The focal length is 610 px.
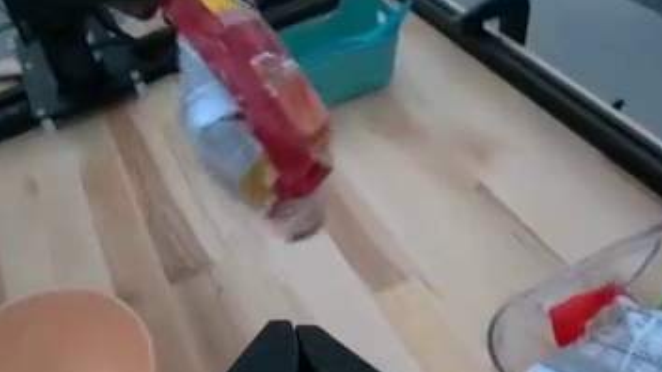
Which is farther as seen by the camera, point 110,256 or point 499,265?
point 110,256

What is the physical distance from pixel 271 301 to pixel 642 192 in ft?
0.953

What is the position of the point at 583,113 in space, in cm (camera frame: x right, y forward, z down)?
(20.4, 54.5, -5.7)

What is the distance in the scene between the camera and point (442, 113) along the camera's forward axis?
1.928 feet

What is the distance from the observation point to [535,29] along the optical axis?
2.239m

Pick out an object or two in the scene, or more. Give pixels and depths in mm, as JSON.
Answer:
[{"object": "packet", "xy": [249, 93], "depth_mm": 213}]

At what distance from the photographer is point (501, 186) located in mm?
514

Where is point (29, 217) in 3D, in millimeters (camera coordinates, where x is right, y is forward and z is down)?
(-283, 538, 28)

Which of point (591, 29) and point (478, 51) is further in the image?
point (591, 29)

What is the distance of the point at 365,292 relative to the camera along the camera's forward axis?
0.450m

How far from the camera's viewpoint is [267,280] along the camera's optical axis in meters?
0.464

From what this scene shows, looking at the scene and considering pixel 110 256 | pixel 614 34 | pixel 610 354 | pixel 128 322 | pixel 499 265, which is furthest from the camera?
pixel 614 34

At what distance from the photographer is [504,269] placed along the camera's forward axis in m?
0.455

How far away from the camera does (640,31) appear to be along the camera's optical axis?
2.178 m

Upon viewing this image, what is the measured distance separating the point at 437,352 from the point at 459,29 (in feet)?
1.198

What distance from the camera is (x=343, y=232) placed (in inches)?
19.40

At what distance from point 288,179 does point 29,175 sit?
46.2 cm

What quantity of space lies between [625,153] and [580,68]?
1670 millimetres
